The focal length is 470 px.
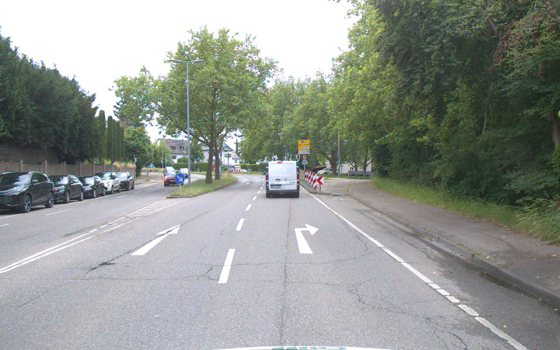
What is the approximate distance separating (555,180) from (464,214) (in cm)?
355

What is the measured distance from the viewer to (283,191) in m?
24.7

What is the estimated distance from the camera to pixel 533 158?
1235 cm

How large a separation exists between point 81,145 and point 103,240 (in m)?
32.3

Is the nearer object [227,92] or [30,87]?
[30,87]

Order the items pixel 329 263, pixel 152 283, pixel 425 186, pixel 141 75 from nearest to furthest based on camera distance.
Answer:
1. pixel 152 283
2. pixel 329 263
3. pixel 425 186
4. pixel 141 75

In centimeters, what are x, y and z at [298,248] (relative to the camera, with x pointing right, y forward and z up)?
(27, 937, -145)

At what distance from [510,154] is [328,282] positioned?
9.51 meters

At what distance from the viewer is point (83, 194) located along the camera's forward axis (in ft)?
93.5

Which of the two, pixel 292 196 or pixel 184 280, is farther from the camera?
pixel 292 196

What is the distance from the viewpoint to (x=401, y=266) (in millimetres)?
7815

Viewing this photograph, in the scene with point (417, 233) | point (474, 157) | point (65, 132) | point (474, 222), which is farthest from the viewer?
point (65, 132)

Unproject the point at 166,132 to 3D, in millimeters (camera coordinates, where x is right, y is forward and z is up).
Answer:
(-11116, 44335, 3548)

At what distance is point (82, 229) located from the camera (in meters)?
12.9

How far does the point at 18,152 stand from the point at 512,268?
29646 mm

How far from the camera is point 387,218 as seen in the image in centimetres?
1565

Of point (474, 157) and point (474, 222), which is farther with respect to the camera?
point (474, 157)

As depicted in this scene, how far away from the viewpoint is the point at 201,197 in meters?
26.5

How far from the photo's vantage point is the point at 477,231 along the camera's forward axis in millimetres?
10883

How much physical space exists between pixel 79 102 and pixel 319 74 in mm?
48665

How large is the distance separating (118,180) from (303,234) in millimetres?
29709

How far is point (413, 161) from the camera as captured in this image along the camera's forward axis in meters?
32.1

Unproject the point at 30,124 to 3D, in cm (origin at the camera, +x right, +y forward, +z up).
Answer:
(-1527, 2829, 272)
